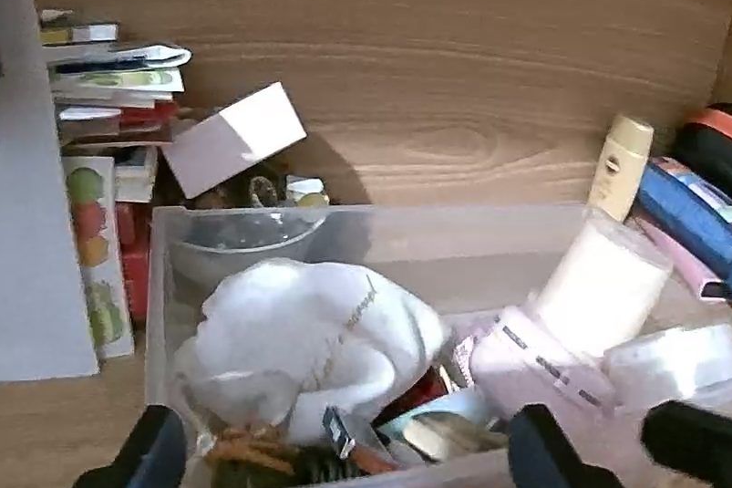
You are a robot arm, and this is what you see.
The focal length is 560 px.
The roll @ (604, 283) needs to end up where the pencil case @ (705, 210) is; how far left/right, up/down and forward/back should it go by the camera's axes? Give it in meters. 0.159 m to the right / 0.052 m up / 0.129 m forward.
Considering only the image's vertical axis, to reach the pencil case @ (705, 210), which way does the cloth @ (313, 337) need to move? Up.
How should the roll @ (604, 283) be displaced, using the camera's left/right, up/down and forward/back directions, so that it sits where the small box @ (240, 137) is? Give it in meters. 0.176 m to the left / 0.074 m up / 0.036 m forward.
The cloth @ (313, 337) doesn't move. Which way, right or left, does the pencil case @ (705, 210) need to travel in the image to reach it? Left.
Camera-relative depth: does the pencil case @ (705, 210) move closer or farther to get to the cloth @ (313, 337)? Closer.
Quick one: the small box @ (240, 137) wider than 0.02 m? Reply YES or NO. YES.
